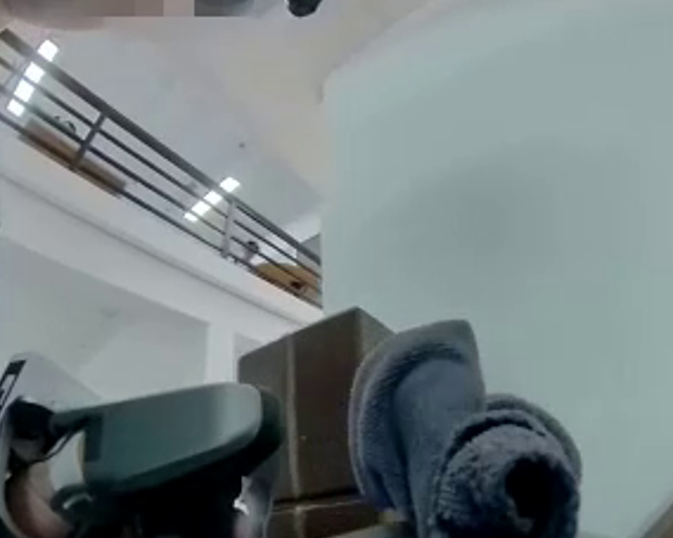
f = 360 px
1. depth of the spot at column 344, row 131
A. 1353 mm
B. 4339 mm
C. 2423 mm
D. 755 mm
D
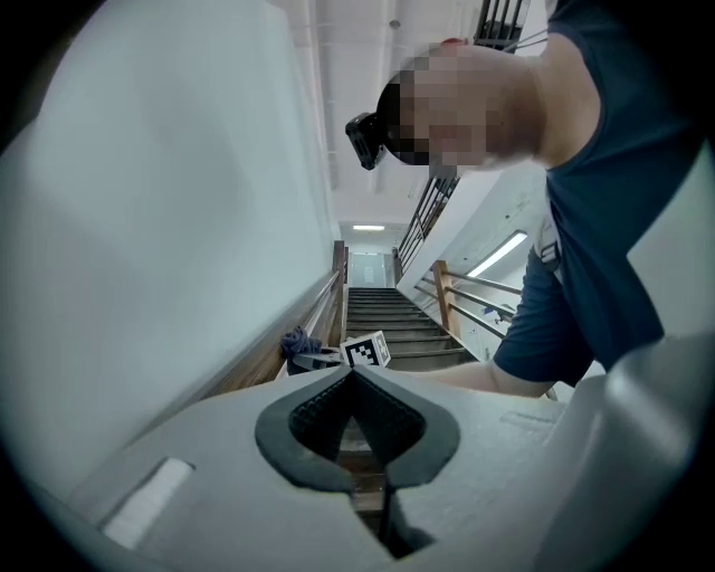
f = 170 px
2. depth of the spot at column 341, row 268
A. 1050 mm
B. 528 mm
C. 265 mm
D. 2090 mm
D
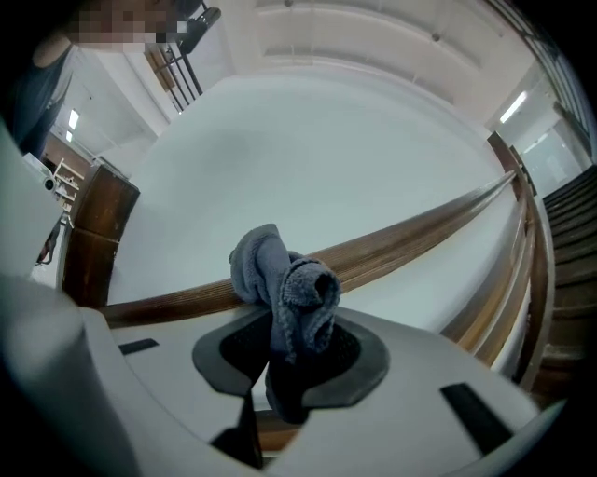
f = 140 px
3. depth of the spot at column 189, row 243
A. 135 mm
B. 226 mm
B
